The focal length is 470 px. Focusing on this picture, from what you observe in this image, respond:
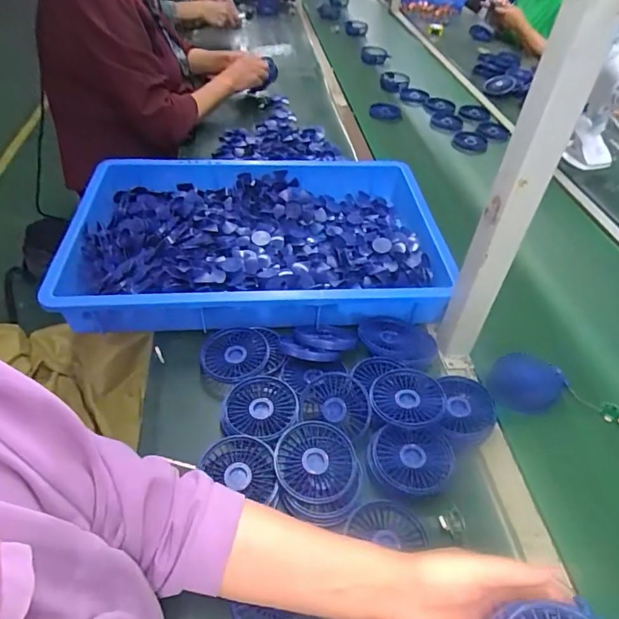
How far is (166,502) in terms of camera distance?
0.379 meters

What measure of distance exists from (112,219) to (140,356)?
49.6 centimetres

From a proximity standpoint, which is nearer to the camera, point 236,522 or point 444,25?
point 236,522

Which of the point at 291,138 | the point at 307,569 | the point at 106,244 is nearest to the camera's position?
the point at 307,569

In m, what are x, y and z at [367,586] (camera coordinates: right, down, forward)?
(0.044, 0.209, 0.353)

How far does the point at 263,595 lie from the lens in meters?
0.377

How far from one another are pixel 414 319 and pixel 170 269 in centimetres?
35.7

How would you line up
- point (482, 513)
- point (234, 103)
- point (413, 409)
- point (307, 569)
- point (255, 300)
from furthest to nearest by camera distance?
point (234, 103) → point (255, 300) → point (413, 409) → point (482, 513) → point (307, 569)

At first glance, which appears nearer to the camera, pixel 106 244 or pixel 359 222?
pixel 106 244

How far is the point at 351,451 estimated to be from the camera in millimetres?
529

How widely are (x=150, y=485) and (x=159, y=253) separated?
1.367ft

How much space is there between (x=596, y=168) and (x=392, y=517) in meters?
0.935

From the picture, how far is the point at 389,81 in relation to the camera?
1297mm

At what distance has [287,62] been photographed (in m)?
1.288

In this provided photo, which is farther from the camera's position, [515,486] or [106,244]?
[106,244]

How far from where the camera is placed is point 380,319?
2.163ft

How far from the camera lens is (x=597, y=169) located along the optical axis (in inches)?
40.79

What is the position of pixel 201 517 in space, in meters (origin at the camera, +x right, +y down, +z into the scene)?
(-0.090, 0.173, 0.391)

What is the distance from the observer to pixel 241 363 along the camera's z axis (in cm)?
61.0

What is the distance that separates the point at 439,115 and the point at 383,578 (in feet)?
3.733

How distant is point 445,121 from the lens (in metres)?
1.161

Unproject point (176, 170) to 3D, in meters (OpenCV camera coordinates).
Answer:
(-0.232, -0.245, 0.823)

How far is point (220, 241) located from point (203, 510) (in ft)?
1.445
